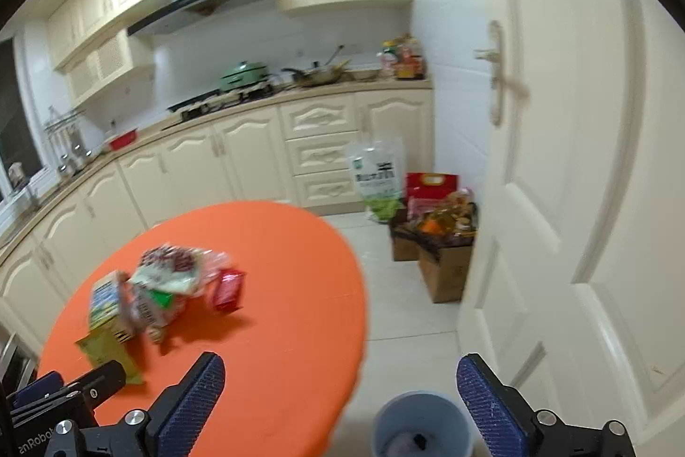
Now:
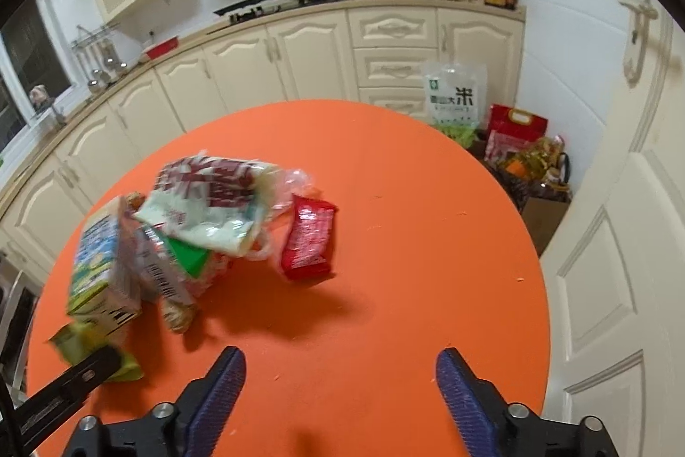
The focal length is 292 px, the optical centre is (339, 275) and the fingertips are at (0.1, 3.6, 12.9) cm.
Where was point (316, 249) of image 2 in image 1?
[230, 294]
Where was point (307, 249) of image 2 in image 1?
[225, 294]
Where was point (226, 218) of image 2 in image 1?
[183, 277]
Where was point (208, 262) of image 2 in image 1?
[173, 301]
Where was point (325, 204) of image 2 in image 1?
[237, 271]
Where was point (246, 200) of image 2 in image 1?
[192, 267]
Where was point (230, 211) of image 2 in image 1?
[185, 273]
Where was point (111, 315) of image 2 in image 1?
[116, 335]
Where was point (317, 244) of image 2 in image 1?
[230, 292]
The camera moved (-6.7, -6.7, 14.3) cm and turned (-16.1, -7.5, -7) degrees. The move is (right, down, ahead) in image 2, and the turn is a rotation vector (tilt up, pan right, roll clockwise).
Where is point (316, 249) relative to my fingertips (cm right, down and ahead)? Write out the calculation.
Match in image 1: (230, 294)
Lens distortion: small
Corrected for the turn = (230, 294) rotated by (16.1, 7.5, 7) degrees = (273, 201)
Disparity in y = 201 - 249 = -48 px
Pixels from centre = 201 - 275 = -74 px
Depth = (focal length · move down - pixels from centre · move ahead) / disparity = (292 · (-6.7) - (-74) · 14.3) / (-48) = (-1956.4 - (-1058.2)) / (-48) = -898.2 / (-48) = 18.7 cm
Right of the camera = (x - centre x) · depth / focal length = (316 - 339) · 18.7 / 292 = -1.5 cm
Down from the camera = (y - centre y) · depth / focal length = (249 - 275) · 18.7 / 292 = -1.7 cm
Offset = (right, down, depth) - fingertips = (-1.5, -1.7, 18.7) - (0.1, 3.6, 12.9) = (-1.6, -5.3, 5.8) cm
Between the fingers? no
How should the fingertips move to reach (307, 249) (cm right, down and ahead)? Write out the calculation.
Match in image 1: (225, 294)
Lens distortion: small
Corrected for the turn = (225, 294) rotated by (16.1, 7.5, 7) degrees = (268, 200)
Disparity in y = 200 - 249 = -49 px
Pixels from centre = 200 - 275 = -75 px
Depth = (focal length · move down - pixels from centre · move ahead) / disparity = (292 · (-6.7) - (-75) · 14.3) / (-49) = (-1956.4 - (-1072.5)) / (-49) = -883.9 / (-49) = 18.0 cm
Right of the camera = (x - centre x) · depth / focal length = (307 - 339) · 18.0 / 292 = -2.0 cm
Down from the camera = (y - centre y) · depth / focal length = (249 - 275) · 18.0 / 292 = -1.6 cm
Offset = (right, down, depth) - fingertips = (-2.0, -1.6, 18.0) - (0.1, 3.6, 12.9) = (-2.1, -5.2, 5.1) cm
Between the fingers? no
